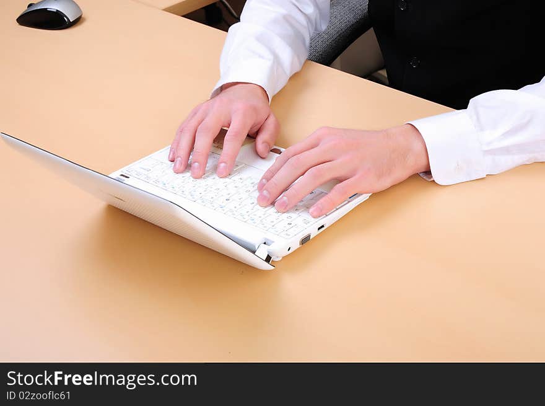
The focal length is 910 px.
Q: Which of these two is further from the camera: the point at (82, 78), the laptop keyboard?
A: The point at (82, 78)
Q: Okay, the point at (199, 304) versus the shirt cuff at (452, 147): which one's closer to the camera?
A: The point at (199, 304)
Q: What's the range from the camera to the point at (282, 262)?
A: About 92.0 cm
